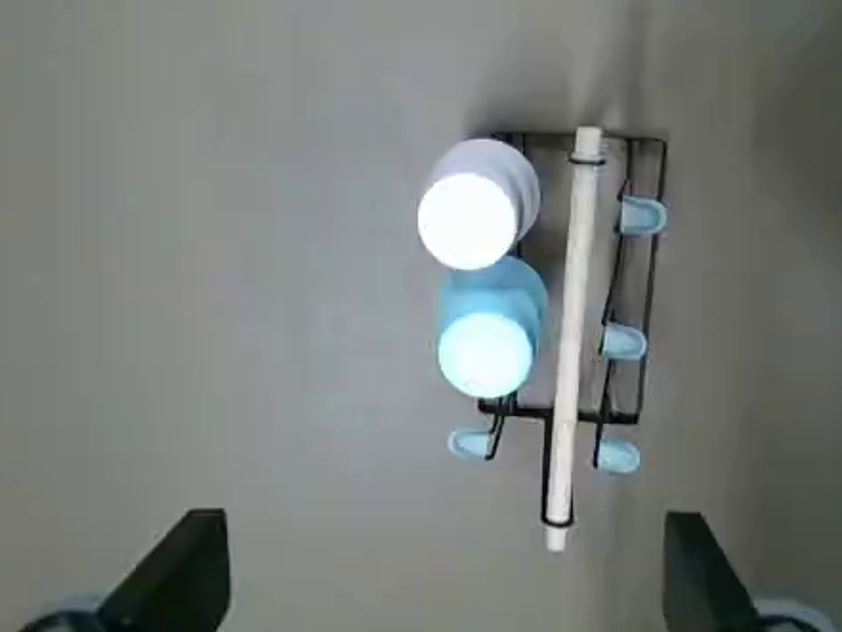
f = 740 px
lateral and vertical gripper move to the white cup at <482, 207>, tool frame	left by 0.1 centimetres, up by 5.9 centimetres
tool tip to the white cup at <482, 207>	27.4 centimetres
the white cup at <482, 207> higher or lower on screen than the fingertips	higher
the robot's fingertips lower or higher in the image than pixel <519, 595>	higher
